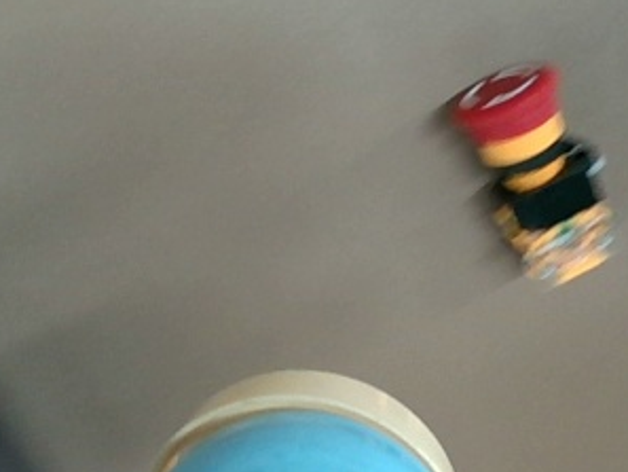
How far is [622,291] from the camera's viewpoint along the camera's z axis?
0.34m

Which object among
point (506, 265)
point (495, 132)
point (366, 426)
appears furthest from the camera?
point (506, 265)

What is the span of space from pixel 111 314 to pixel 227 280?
1.82 inches

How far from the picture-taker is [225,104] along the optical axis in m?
0.30

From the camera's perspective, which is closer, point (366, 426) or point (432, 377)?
point (366, 426)

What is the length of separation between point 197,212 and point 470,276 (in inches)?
4.38

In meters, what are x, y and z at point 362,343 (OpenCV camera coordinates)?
(0.020, 0.044, 0.333)

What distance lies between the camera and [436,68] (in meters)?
0.30

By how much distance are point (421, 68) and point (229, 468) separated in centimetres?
20.8

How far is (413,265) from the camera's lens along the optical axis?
0.33 m

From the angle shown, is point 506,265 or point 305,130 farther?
point 506,265

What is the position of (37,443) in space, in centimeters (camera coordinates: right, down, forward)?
(-11.0, 8.2, 33.0)

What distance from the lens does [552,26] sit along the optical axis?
30.4cm

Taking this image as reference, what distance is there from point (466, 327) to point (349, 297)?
51 mm

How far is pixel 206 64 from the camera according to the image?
0.967 feet

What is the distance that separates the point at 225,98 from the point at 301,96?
0.091 ft

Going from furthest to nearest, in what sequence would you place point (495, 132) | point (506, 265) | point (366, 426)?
point (506, 265)
point (495, 132)
point (366, 426)

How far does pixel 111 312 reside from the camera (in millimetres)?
318

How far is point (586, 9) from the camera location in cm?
30.3

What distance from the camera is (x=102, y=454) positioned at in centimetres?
33.5

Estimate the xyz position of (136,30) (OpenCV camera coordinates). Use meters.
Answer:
(-0.062, -0.072, 0.289)

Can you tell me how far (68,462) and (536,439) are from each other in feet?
0.65
